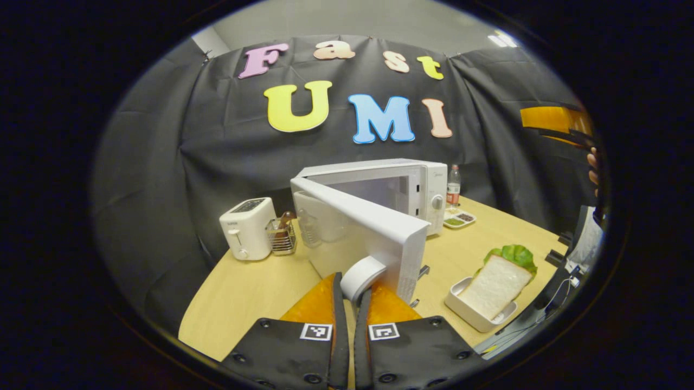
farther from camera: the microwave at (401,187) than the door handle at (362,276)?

yes

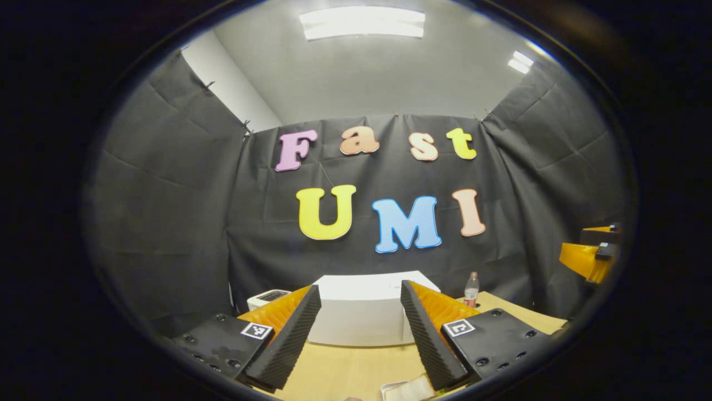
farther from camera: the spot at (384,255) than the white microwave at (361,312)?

yes

